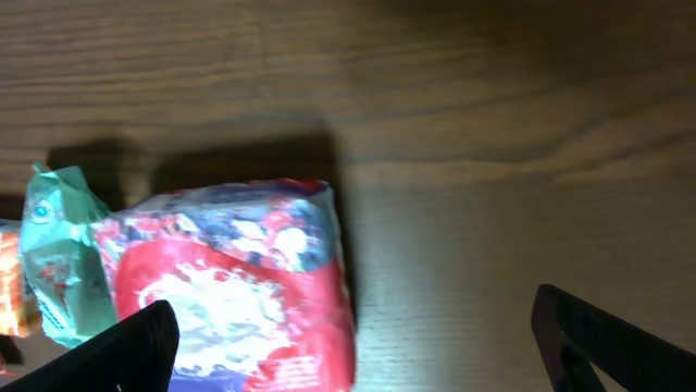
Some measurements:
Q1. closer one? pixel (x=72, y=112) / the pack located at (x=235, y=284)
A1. The pack located at (x=235, y=284).

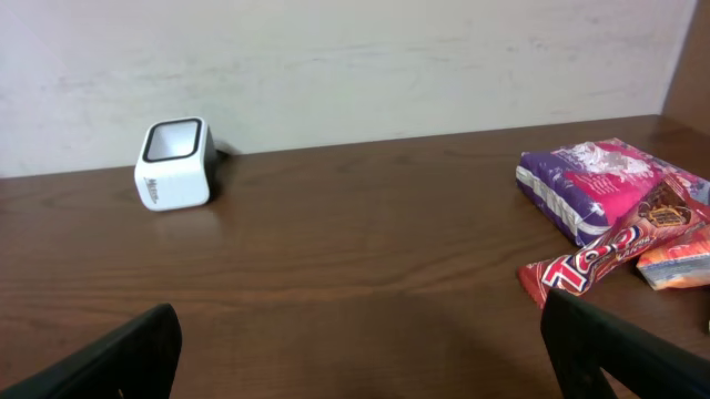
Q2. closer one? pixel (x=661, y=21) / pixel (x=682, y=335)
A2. Pixel (x=682, y=335).

